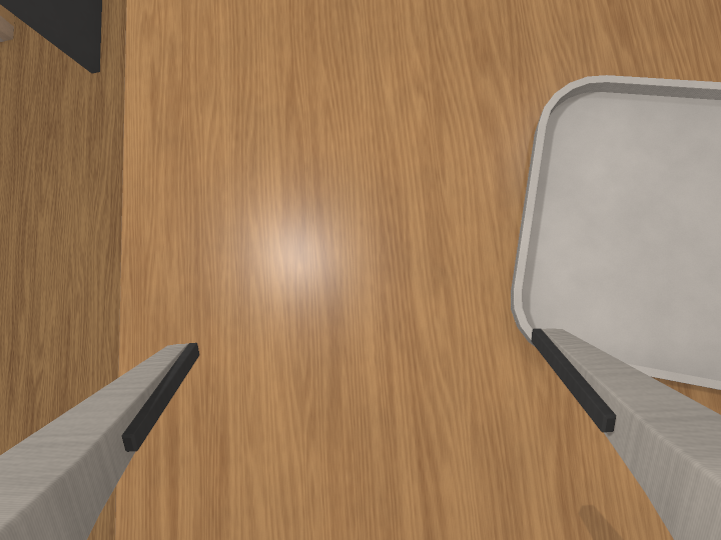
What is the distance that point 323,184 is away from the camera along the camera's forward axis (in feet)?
1.384

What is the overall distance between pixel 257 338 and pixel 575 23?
402mm

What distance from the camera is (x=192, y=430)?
1.337 feet

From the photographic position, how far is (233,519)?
38.8 cm

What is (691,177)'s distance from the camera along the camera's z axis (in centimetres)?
35.9

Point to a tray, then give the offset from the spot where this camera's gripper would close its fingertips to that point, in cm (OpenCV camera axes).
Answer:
(627, 224), offset (21.5, -5.7, 24.0)

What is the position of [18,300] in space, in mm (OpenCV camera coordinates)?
(-1077, 96, 1413)

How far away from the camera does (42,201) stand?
1.456 metres

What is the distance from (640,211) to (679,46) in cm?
15.0

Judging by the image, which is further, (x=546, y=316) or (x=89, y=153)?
(x=89, y=153)

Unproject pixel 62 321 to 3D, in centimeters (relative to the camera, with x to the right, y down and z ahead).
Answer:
(-91.0, 15.8, 137.1)

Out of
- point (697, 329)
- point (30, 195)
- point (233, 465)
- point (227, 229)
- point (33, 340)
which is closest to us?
point (697, 329)

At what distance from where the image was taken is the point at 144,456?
412 millimetres

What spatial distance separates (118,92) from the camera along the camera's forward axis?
1.468 meters

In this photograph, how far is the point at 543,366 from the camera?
36.1cm

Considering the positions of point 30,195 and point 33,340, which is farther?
point 30,195

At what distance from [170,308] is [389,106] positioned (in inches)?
11.16

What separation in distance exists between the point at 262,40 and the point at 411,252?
0.889 feet
